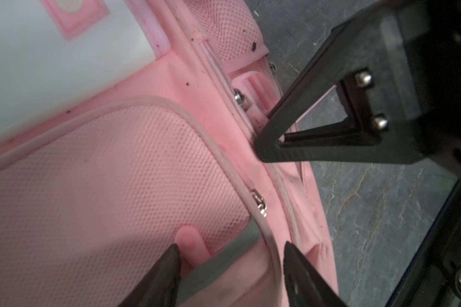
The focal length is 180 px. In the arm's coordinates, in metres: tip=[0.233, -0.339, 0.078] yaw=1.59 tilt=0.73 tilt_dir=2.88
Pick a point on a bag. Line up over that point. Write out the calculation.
Bag: pixel (127, 90)
Going straight down, the gripper lands at: (231, 252)
Error right in the image ≈ -0.060 m
Error up in the image ≈ 0.083 m
Image right, in the arm's axes = (cos(yaw), sin(yaw)) = (cos(1.59), sin(1.59)) = (-0.019, 1.000)
Image up, in the arm's axes = (-sin(yaw), cos(yaw)) = (-1.000, -0.019)
Move = error right * image right + error up * image up = -0.060 * (-0.019, 1.000) + 0.083 * (-1.000, -0.019) = (-0.082, -0.062) m
Target = tip + move = (0.233, -0.339) + (-0.082, -0.062) = (0.151, -0.401) m
Distance to move = sqrt((-0.082)^2 + (-0.062)^2) = 0.103 m
Lined up before the move (within 0.02 m)? 0.103 >= 0.02, so no
